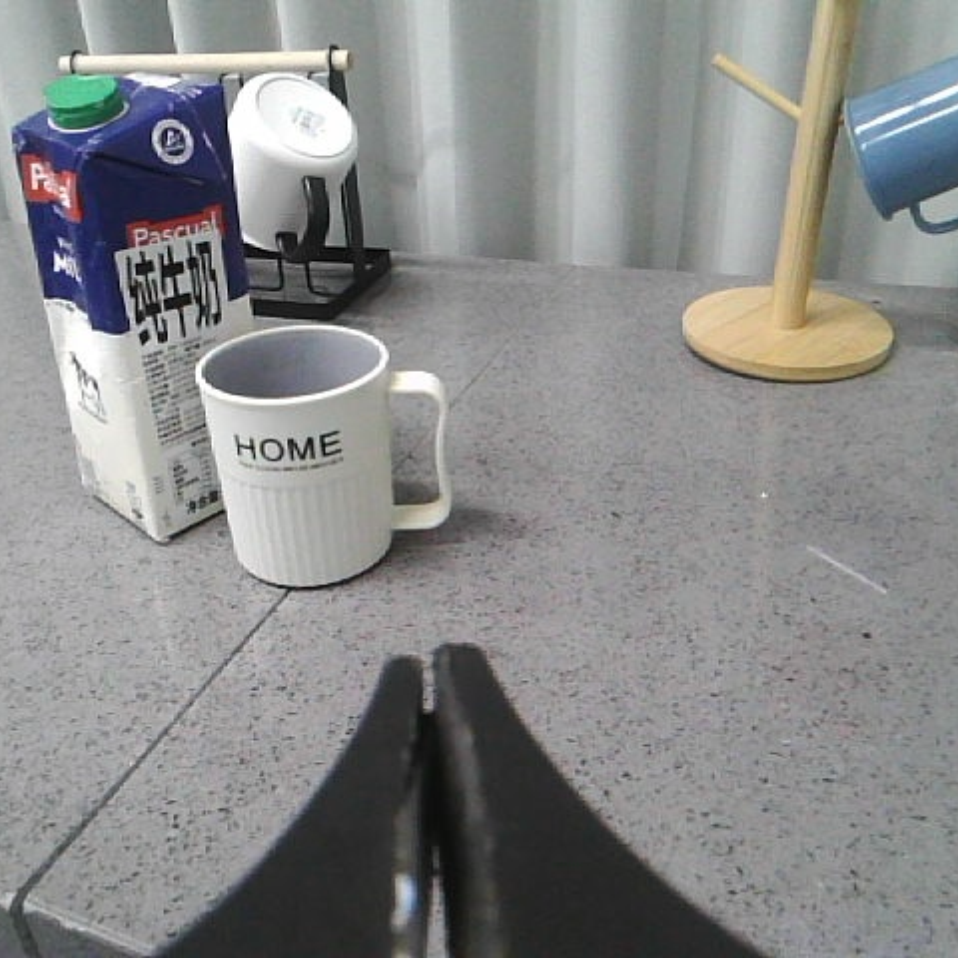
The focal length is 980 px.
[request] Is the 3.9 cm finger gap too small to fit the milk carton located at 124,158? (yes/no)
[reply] yes
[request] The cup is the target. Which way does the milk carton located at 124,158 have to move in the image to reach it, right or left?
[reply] right
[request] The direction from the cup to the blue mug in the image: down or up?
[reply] up
